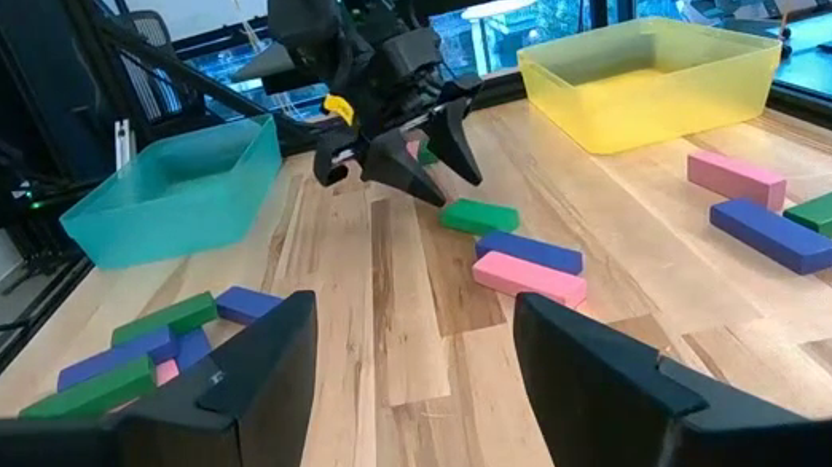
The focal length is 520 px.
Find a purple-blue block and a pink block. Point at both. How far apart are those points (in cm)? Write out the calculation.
Purple-blue block: at (155, 345), depth: about 35.0 cm
Pink block: at (732, 177), depth: about 38.0 cm
Gap in the image plane: about 43.0 cm
Depth gap = 38.0 - 35.0 = 3.0 cm
Straight-line distance = sqrt(gap in the image plane^2 + depth gap^2) = sqrt(43.0^2 + 3.0^2) = 43.1 cm
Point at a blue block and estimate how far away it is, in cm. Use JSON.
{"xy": [807, 252], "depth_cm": 30.0}
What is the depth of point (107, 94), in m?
0.705
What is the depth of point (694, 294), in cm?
31.3
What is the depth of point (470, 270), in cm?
39.0
